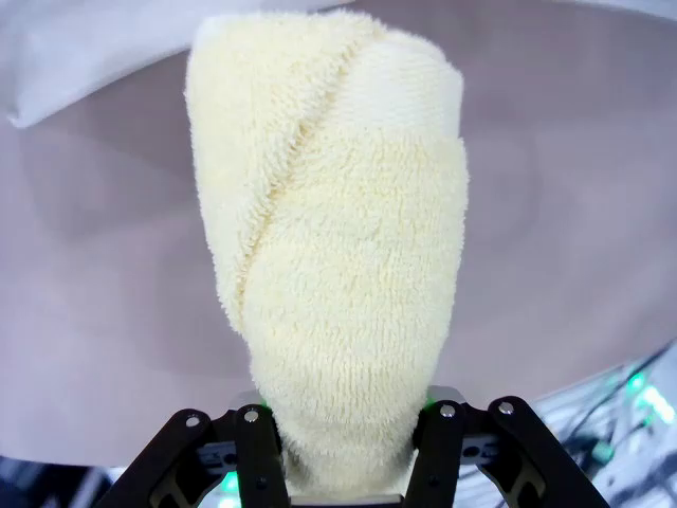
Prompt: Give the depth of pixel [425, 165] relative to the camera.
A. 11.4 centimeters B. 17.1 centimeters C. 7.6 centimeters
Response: C.

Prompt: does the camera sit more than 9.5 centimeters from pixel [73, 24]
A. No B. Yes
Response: B.

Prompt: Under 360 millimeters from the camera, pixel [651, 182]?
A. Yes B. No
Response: A.

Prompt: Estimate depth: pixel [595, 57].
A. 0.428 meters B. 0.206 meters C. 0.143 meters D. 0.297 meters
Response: B.

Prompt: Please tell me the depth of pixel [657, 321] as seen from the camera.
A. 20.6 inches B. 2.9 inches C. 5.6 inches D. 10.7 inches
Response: D.

